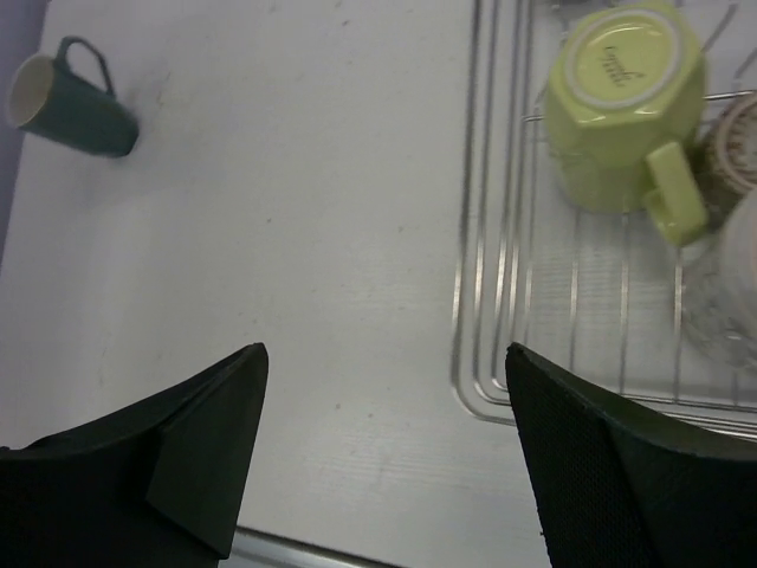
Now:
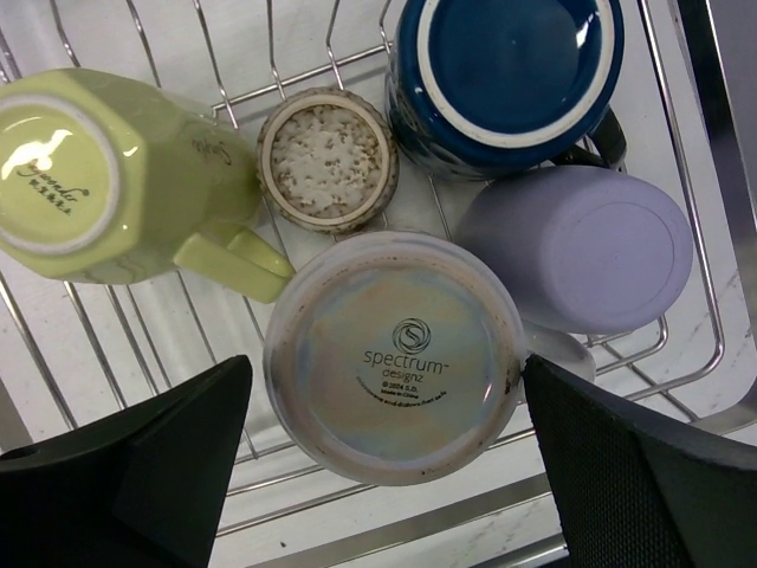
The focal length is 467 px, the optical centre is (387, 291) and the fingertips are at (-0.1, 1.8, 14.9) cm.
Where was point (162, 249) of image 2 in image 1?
[658, 137]
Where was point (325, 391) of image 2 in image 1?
out of view
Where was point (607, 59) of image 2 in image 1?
out of view
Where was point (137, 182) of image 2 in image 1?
[686, 73]
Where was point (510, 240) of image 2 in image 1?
out of view
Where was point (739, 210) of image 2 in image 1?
out of view
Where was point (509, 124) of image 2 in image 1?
out of view
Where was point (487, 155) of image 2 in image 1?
out of view
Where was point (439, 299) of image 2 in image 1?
out of view
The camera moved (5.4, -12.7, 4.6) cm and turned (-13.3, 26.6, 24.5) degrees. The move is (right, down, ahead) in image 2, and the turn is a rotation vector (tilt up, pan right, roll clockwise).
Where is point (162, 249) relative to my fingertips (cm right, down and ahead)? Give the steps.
Match in image 1: (658, 137)
Lens distortion: small
With the camera's turn undone = (658, 137) rotated by (13.3, -26.6, -24.5) degrees = (329, -26)
Disparity in y = -26 - 249 = -275 px
Pixels from centre = -26 - 291 = -317 px
Depth = (focal length * move down - pixels from centre * move ahead) / disparity = (467 * (-12.7) - (-317) * 4.6) / (-275) = (-5930.9 - (-1458.2)) / (-275) = -4472.7 / (-275) = 16.3 cm
Right of the camera = (x - centre x) * depth / focal length = (162 - 387) * 16.3 / 467 = -7.9 cm
Down from the camera = (y - centre y) * depth / focal length = (249 - 291) * 16.3 / 467 = -1.5 cm
From the fingertips = (right, down, depth) - fingertips = (-7.9, -1.5, 16.3) - (-0.1, 1.8, 14.9) = (-7.8, -3.3, 1.4) cm
Would the fingertips close on that exact spot? no
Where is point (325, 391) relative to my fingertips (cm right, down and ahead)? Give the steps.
Match in image 1: out of view, so can't triangulate
Depth by eye: about 14.8 cm
Right of the camera = (x - centre x) * depth / focal length = (325 - 387) * 14.8 / 467 = -2.0 cm
Down from the camera = (y - centre y) * depth / focal length = (391 - 291) * 14.8 / 467 = 3.2 cm
From the fingertips = (right, down, depth) - fingertips = (-2.0, 3.2, 14.8) - (-0.1, 1.8, 14.9) = (-1.9, 1.4, -0.1) cm
Would the fingertips close on that exact spot? yes
